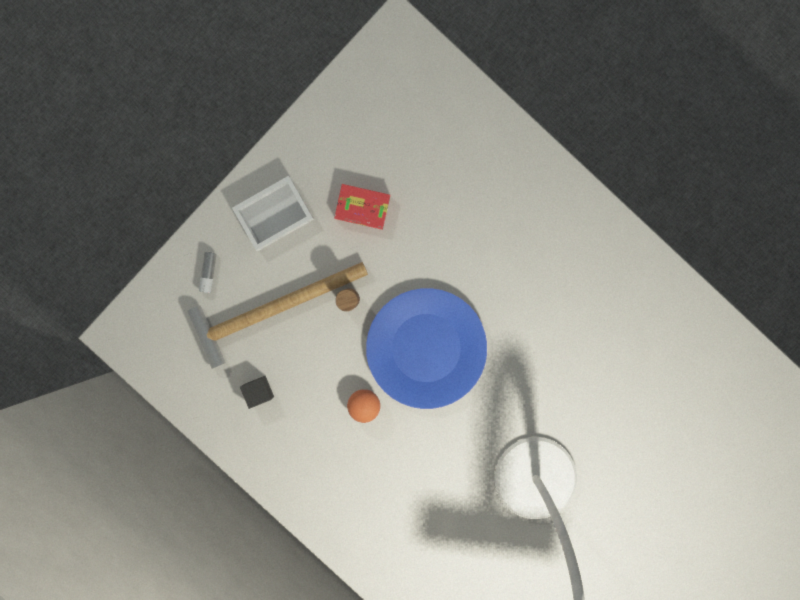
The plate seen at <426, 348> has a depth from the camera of 150 cm.
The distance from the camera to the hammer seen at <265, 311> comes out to 147 cm.
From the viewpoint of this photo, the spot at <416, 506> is 151 cm away.
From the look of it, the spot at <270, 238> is 146 cm from the camera.
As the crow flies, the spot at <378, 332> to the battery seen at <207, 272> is 32 cm.
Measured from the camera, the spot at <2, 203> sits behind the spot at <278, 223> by 72 cm.
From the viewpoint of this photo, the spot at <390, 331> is 149 cm away.
